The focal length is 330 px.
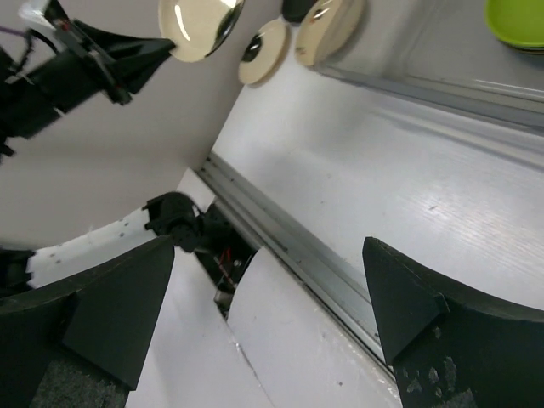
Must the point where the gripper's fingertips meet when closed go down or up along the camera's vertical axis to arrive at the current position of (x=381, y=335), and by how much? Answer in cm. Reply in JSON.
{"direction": "down", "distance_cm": 3.0}

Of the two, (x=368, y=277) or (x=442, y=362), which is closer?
(x=442, y=362)

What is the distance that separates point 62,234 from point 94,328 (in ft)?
2.633

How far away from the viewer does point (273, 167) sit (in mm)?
597

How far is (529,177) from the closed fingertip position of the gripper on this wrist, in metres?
0.280

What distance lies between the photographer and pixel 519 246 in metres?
0.291

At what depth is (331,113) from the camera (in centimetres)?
52.3

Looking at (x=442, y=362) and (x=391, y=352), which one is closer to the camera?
(x=442, y=362)

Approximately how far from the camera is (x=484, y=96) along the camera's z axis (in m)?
0.351

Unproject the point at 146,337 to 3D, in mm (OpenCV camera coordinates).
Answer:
(-49, 50, 121)

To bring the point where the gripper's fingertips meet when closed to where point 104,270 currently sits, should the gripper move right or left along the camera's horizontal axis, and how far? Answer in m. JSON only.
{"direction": "left", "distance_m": 0.047}

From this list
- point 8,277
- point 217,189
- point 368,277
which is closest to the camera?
point 368,277

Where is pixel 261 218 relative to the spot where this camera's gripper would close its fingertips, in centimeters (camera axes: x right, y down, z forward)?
(-2.6, 1.1, 43.2)

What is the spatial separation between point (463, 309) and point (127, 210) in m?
0.850

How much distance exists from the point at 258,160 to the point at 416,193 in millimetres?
333

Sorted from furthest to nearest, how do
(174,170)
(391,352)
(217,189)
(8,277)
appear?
(174,170)
(217,189)
(8,277)
(391,352)

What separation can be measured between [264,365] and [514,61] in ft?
1.562

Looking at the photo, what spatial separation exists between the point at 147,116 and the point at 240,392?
23.44 inches

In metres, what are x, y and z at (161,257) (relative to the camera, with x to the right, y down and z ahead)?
(-0.048, 0.023, 0.136)

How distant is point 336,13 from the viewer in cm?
58.5

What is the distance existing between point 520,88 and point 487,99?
0.029 metres

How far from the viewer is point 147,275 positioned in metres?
0.121

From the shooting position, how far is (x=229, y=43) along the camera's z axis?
0.780m

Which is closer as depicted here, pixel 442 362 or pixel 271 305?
pixel 442 362

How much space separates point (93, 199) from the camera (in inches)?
30.07

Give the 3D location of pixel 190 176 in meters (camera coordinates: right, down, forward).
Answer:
(-0.218, -0.062, 0.820)

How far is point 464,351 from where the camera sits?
2.66 inches
